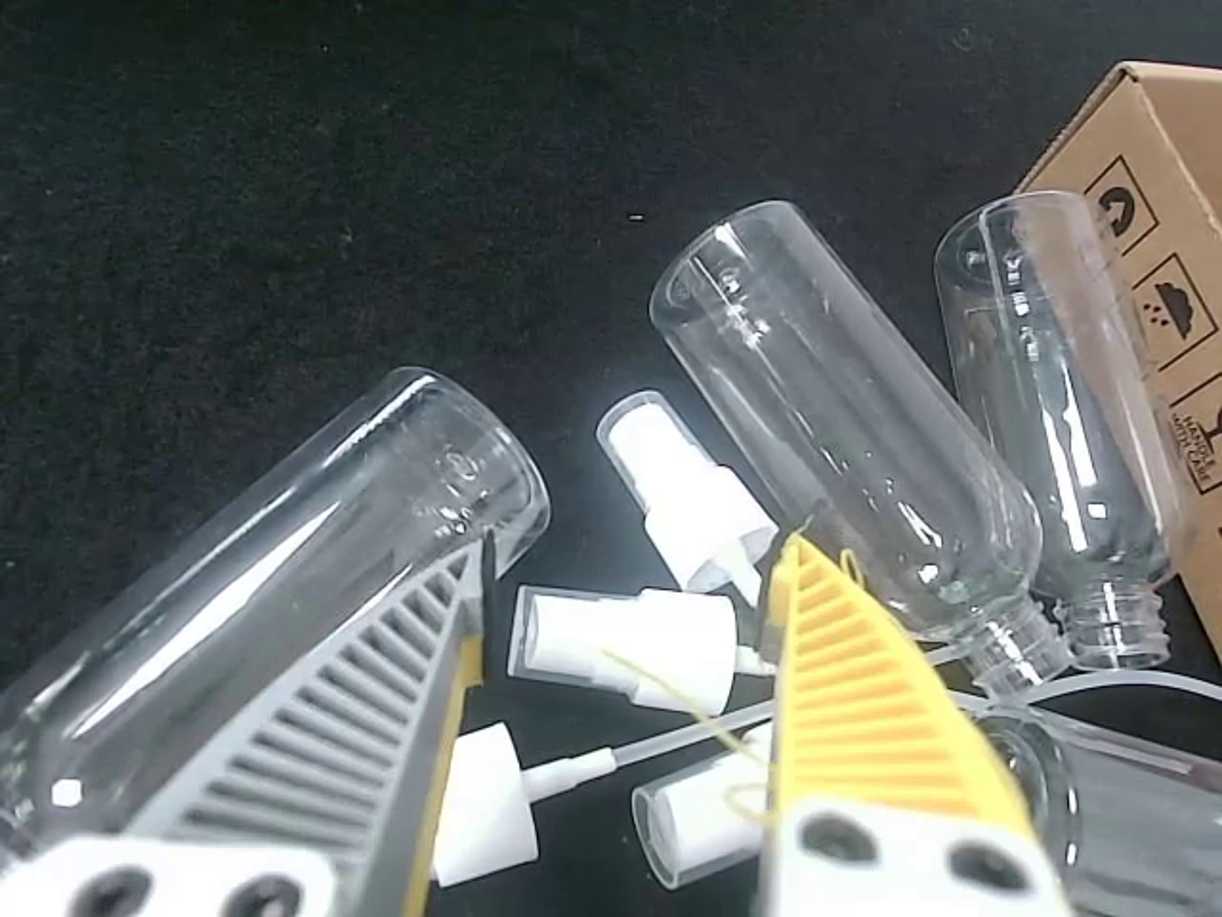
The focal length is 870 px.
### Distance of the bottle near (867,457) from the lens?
6.9 in

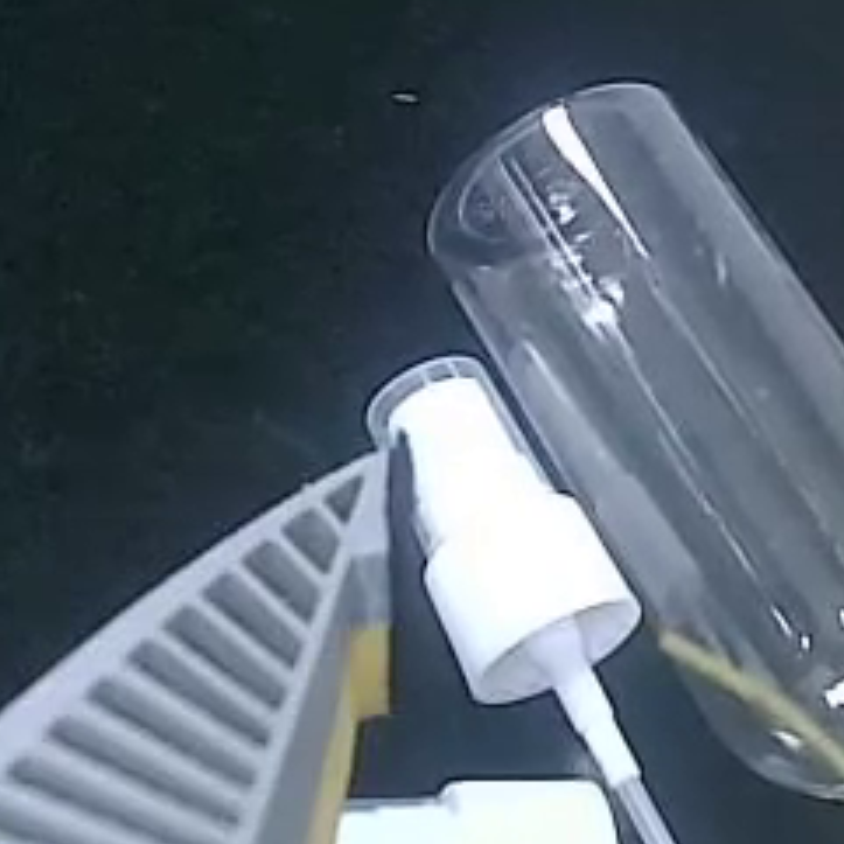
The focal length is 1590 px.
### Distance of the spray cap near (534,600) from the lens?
7.3 in

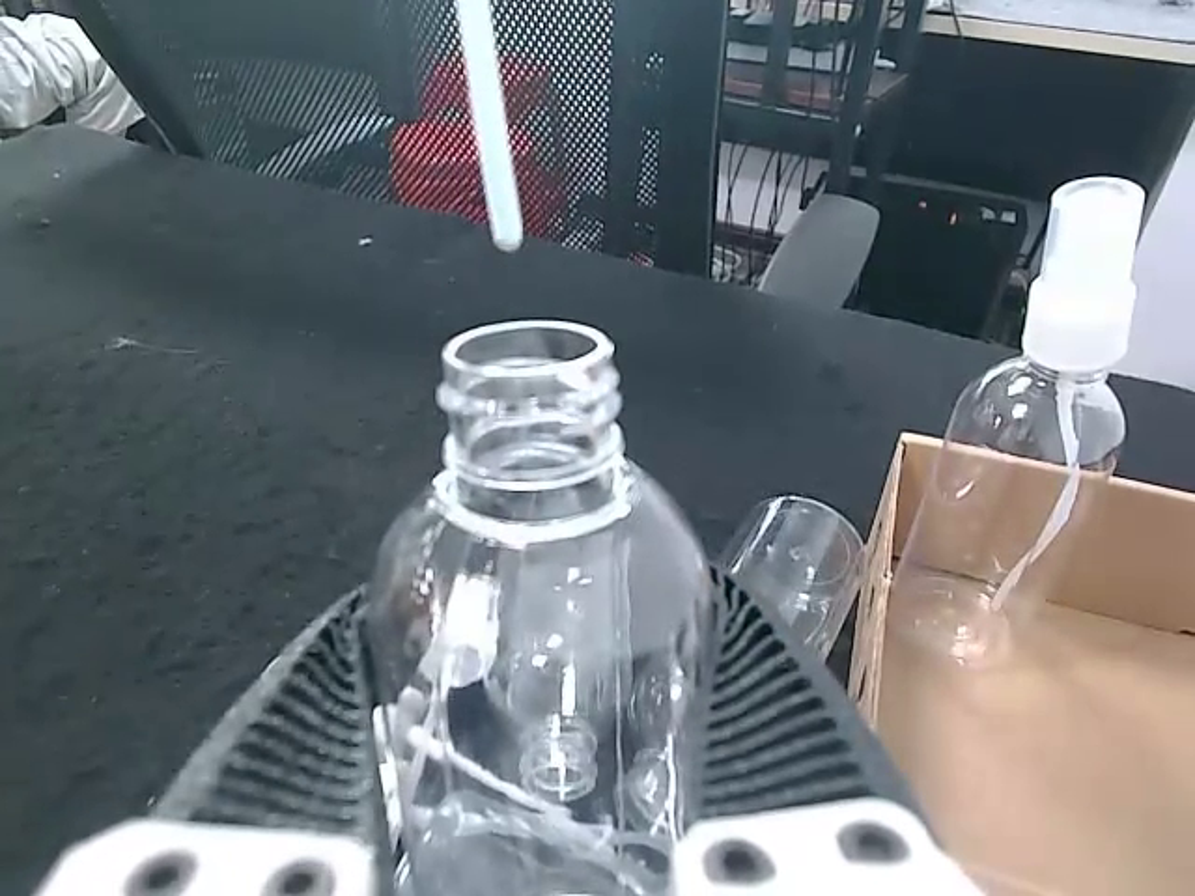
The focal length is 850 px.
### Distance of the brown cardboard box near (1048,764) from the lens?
10.4 in

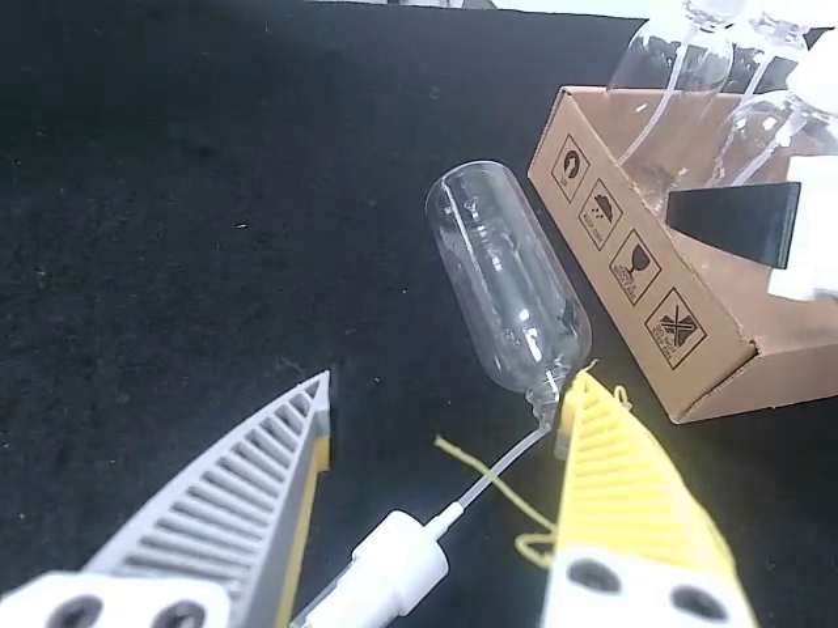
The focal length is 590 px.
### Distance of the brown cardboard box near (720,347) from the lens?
8.1 in

